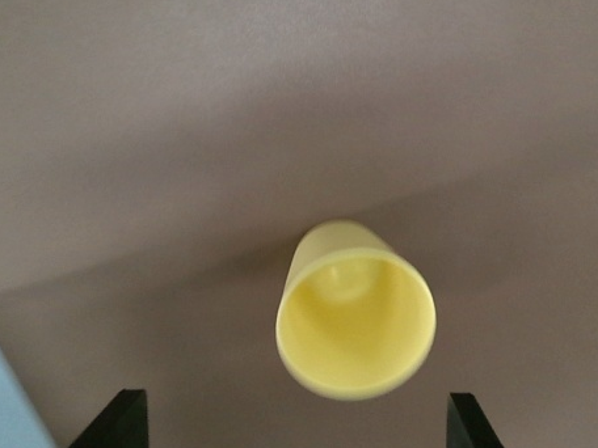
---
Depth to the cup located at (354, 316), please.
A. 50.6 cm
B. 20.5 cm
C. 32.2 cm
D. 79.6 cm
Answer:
C
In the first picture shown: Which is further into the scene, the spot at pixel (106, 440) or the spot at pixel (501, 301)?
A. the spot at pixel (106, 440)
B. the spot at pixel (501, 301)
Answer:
B
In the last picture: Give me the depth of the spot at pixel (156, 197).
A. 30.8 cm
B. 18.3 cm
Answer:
A
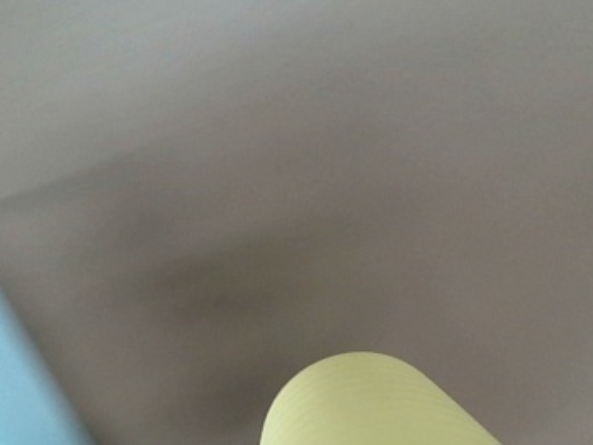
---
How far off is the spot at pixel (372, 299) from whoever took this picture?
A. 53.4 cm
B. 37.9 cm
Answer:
B
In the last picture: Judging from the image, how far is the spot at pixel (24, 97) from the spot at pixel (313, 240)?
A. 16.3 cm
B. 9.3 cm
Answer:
A
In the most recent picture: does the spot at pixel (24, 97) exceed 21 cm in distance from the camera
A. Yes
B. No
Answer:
A
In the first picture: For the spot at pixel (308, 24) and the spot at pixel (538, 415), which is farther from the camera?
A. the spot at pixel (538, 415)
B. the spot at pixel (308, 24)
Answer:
A
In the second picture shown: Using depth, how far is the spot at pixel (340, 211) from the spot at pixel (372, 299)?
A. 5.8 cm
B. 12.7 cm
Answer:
A
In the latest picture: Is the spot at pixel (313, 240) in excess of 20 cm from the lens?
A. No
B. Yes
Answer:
B
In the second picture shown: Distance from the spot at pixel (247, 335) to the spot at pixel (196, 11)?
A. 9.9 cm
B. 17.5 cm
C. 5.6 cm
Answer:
B
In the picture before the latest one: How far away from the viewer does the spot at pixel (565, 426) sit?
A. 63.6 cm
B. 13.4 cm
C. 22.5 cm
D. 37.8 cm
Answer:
D
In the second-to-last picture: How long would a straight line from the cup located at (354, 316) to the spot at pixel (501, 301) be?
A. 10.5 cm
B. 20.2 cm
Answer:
A
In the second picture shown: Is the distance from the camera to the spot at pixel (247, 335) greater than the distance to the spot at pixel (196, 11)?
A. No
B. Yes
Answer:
B
